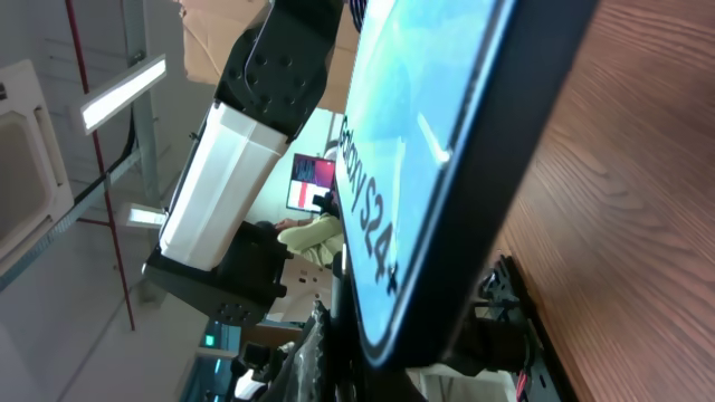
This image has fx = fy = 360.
For this image, determine the depth of the spot at x=28, y=200.
Estimated at 201.8 centimeters.
Depth of the spot at x=573, y=355 from the viewer?
The spot at x=573, y=355 sits about 41.6 centimeters away.
Which of the spot at x=46, y=348 or the spot at x=594, y=92 is the shorter distance from the camera?
That would be the spot at x=594, y=92.
